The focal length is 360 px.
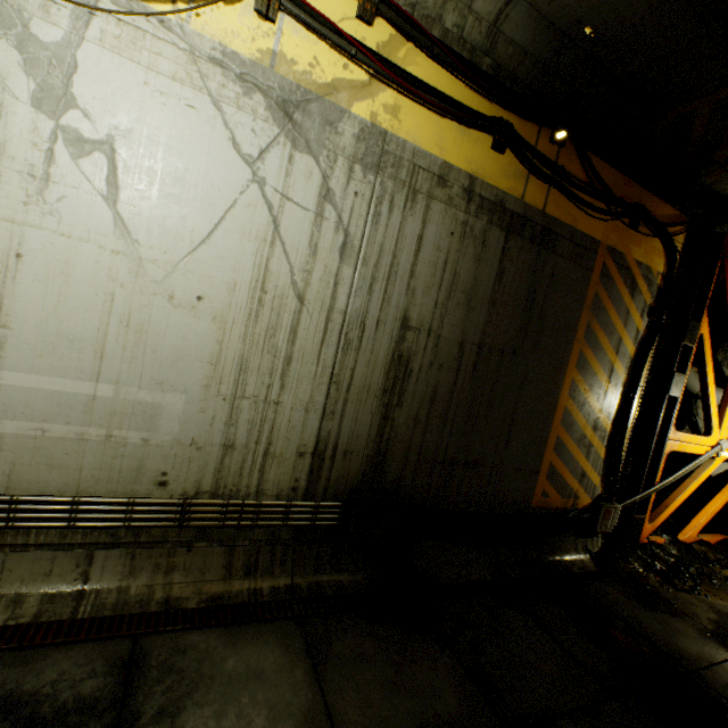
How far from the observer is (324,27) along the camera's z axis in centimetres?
366

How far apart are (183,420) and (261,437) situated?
81 centimetres

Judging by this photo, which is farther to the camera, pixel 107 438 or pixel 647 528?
pixel 647 528

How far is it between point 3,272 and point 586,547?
8975 mm

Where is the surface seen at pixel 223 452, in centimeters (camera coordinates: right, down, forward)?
(-152, 95, 394)

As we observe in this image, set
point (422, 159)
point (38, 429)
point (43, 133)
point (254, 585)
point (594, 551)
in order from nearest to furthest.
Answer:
point (43, 133) < point (38, 429) < point (254, 585) < point (422, 159) < point (594, 551)

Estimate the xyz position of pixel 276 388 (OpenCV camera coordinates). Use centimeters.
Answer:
(-97, 27, 406)

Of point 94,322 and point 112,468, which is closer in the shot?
point 94,322

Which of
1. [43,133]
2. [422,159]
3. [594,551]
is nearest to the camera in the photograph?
[43,133]

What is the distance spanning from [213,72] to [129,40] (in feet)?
2.19

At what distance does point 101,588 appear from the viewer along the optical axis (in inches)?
138

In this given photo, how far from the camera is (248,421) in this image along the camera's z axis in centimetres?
399

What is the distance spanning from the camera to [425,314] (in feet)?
15.4

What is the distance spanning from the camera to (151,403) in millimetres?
3592

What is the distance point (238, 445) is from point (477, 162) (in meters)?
4.53

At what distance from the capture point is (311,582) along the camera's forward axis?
4.33m

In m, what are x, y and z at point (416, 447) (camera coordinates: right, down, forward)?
(0.72, 1.13, 4.94)

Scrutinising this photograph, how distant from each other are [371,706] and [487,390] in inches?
148

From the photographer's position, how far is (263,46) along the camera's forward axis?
139 inches

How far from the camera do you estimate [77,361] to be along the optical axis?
10.8ft

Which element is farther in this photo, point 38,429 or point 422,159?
point 422,159

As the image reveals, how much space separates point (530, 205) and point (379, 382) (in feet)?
10.9

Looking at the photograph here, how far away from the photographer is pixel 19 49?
2.86 meters
